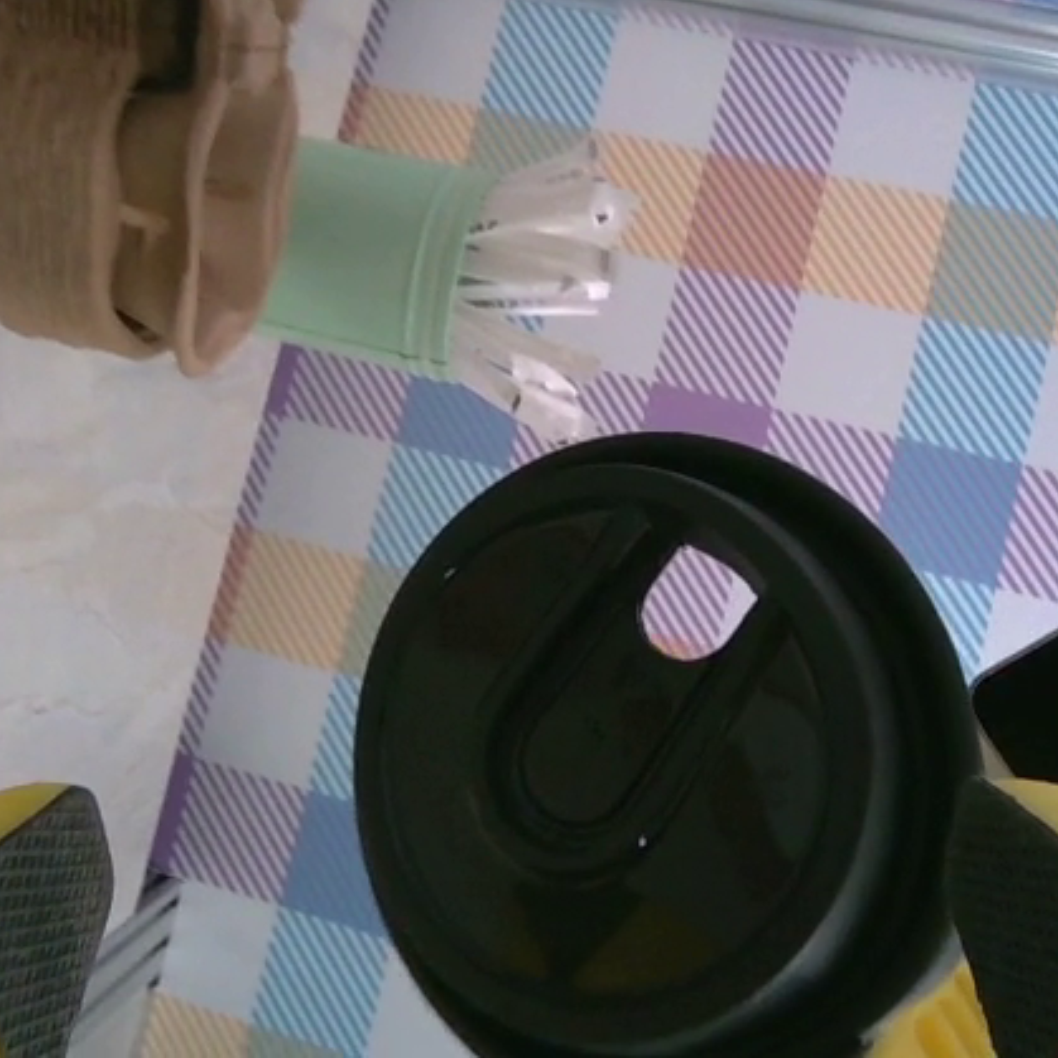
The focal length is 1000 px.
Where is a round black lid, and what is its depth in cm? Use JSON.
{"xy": [670, 766], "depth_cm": 12.5}
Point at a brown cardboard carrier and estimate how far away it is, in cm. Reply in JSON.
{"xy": [102, 122], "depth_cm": 27.7}
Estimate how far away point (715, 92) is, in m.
0.734
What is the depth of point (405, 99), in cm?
75.9
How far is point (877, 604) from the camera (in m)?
0.125
